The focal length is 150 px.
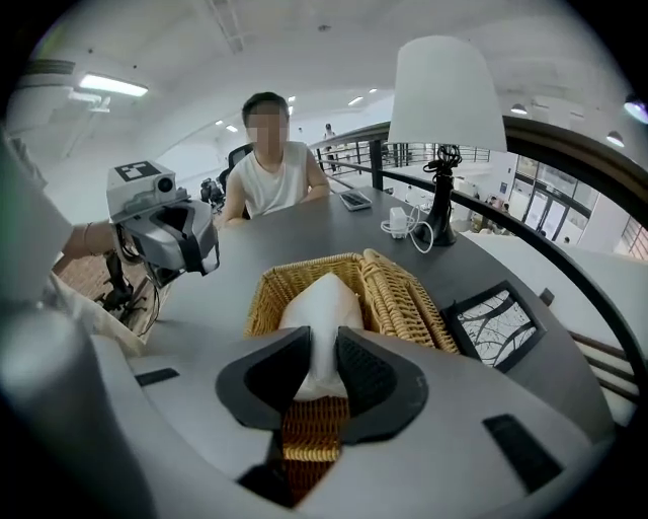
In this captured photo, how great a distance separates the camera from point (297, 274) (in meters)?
0.186

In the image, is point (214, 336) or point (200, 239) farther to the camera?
point (214, 336)

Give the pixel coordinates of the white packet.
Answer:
[322,303]

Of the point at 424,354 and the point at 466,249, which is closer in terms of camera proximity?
the point at 424,354

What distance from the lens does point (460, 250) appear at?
0.252m

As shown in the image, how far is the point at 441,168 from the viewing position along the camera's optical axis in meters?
0.226

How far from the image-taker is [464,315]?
15.8cm

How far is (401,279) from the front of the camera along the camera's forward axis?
16.4 centimetres

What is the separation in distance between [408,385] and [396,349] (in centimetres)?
2.6

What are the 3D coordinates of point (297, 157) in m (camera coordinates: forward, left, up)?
(0.607, 0.126, 0.432)

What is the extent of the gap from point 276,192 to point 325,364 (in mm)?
691

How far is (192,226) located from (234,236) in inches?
19.11

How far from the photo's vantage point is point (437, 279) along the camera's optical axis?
219 millimetres

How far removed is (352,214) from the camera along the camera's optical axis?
0.455 metres

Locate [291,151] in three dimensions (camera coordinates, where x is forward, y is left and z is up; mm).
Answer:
(590, 152, 454)

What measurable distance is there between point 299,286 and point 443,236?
0.988 ft

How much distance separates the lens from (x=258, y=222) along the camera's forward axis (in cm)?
57.2

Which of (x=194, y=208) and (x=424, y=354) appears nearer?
(x=424, y=354)
